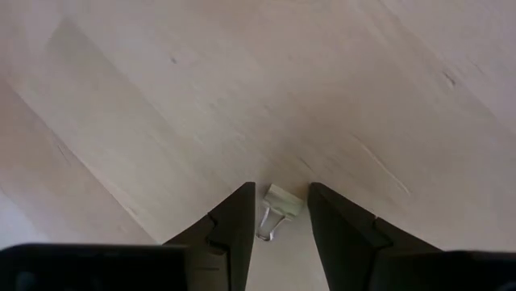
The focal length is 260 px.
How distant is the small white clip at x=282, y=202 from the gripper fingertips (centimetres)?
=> 1.0
